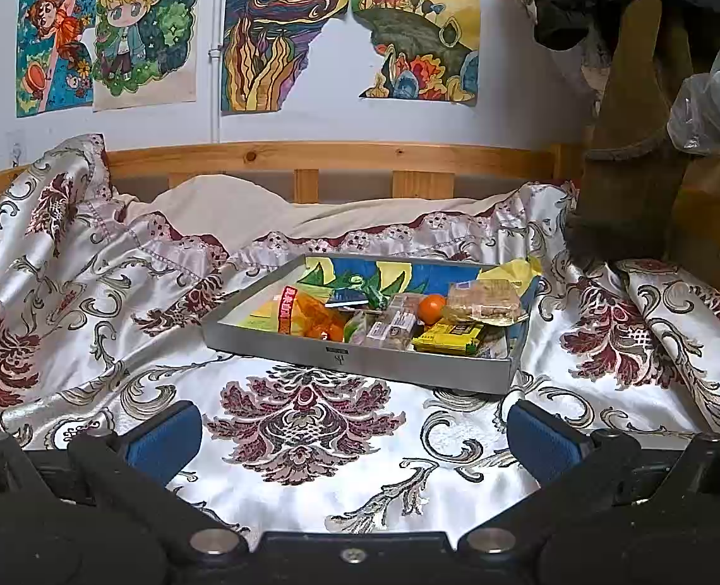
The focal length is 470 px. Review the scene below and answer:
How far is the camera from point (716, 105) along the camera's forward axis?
312mm

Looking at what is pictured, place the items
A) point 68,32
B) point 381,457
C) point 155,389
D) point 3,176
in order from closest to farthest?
point 381,457
point 155,389
point 3,176
point 68,32

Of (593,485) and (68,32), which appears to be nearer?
(593,485)

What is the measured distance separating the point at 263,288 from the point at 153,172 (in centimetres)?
44.4

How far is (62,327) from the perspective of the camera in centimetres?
47.7

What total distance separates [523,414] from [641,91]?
0.518 metres

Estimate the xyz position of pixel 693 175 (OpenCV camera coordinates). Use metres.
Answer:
(0.442, -0.154, 0.497)

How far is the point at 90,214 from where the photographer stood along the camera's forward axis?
719 mm

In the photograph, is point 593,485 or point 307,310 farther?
point 307,310

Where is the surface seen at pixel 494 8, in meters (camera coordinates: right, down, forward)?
(0.278, -0.582, 0.816)

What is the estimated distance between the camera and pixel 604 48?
55.5cm

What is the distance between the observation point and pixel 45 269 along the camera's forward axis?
1.768 ft

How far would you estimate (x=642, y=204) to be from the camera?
49.4cm

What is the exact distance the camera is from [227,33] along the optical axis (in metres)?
0.843

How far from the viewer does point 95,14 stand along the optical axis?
0.810m

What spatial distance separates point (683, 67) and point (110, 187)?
0.978m

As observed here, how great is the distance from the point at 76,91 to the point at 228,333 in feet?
2.613

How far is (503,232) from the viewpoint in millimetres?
723

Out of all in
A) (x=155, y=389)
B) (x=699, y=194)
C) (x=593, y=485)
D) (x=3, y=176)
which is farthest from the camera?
(x=3, y=176)

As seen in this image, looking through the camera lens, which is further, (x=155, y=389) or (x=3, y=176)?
(x=3, y=176)

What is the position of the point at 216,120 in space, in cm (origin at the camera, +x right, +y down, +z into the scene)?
(-29.8, -35.7, 90.8)

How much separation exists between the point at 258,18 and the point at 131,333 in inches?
26.76

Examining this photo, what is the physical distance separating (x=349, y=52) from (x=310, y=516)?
2.786 feet
